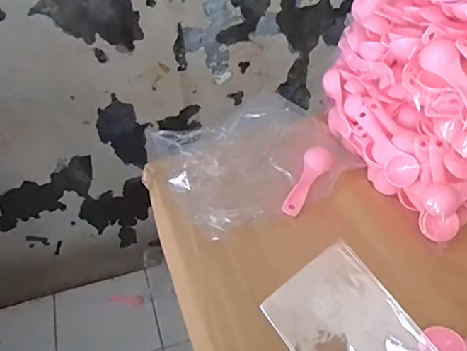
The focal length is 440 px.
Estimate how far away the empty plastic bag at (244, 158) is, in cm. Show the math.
Edges: (170, 191), (329, 131)
Actual span ~ 21.5 cm
Apparent span = sqrt((329 - 170)**2 + (191 - 131)**2) = 170 px
Distance from the camera = focal length * actual span / apparent span = 440 * 21.5 / 170 = 55.6 cm
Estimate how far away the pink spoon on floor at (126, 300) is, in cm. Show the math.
Edges: (108, 299), (144, 300)
Actual span ~ 11.1 cm
Apparent span = sqrt((144 - 108)**2 + (300 - 299)**2) = 36 px
Distance from the camera = focal length * actual span / apparent span = 440 * 11.1 / 36 = 135.7 cm
